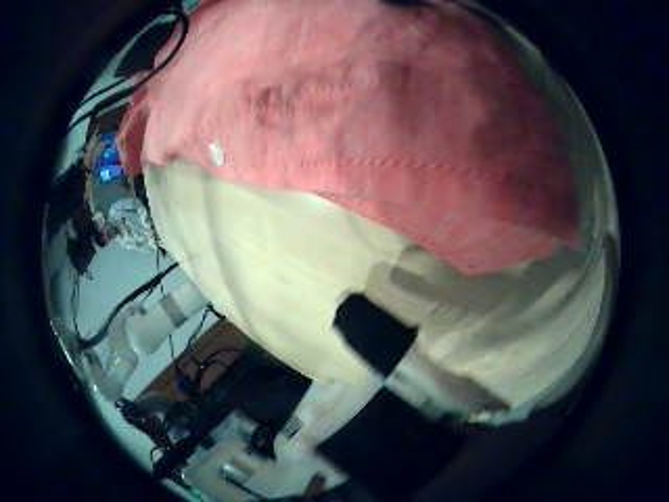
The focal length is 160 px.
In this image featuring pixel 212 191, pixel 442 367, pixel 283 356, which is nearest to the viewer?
pixel 442 367

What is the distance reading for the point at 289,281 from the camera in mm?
111

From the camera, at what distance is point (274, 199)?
8.3cm

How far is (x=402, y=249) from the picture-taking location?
0.07 meters

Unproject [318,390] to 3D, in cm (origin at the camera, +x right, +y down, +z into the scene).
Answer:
(-2.0, 26.7, 22.9)

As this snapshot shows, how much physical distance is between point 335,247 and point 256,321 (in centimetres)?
18.6

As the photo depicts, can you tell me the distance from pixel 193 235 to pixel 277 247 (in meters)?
0.17

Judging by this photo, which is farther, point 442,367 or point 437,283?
point 442,367

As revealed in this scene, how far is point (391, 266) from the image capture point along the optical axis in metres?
0.07

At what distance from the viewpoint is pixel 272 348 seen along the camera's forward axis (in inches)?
8.98

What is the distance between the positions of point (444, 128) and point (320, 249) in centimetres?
7.4

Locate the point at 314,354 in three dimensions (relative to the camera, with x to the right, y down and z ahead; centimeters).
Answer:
(-1.7, 12.3, 15.9)

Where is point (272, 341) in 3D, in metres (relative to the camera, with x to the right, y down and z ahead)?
(-0.085, 0.143, 0.208)

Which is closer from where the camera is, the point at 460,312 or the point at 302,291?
the point at 460,312

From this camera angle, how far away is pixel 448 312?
6.6 centimetres

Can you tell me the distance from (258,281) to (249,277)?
0.01 m

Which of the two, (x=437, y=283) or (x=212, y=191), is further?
(x=212, y=191)

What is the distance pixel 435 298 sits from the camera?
0.07 meters

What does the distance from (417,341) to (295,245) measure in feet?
0.32

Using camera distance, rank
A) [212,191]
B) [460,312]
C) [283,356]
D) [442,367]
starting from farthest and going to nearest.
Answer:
[283,356]
[212,191]
[442,367]
[460,312]

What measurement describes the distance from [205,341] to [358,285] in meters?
1.94

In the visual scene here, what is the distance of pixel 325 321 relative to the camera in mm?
115

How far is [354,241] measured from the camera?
0.07m
